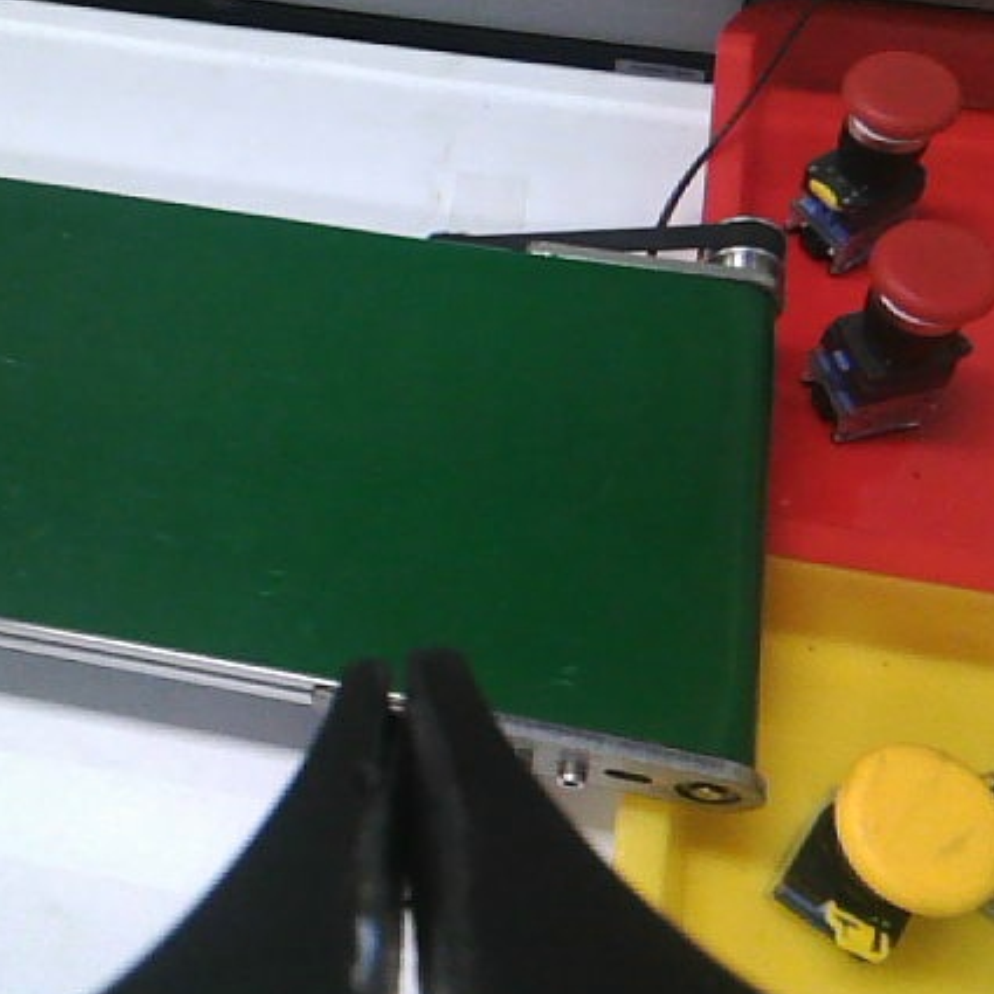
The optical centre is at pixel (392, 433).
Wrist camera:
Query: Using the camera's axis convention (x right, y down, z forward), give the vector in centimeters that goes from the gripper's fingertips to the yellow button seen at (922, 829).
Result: (11.7, 5.7, 14.6)
